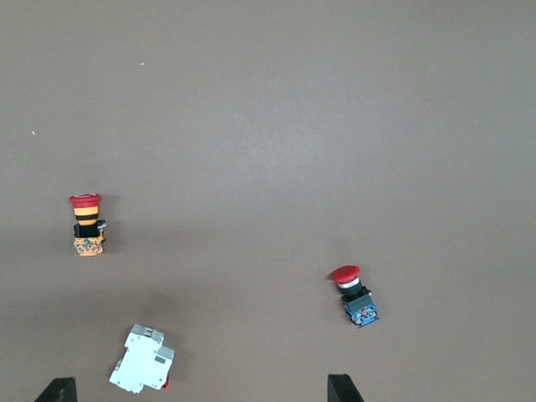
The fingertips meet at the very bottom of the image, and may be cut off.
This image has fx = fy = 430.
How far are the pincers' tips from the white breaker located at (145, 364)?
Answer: About 41.9 cm straight-line.
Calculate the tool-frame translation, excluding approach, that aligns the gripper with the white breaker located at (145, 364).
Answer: The gripper should go 9.6 cm to the left and 16.1 cm down.
